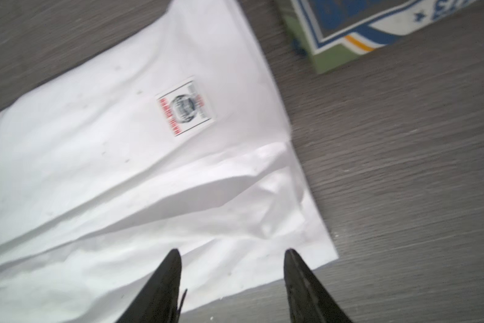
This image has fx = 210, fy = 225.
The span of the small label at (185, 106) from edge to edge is 3.7cm.
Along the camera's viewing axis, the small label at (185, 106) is 18.1cm out.
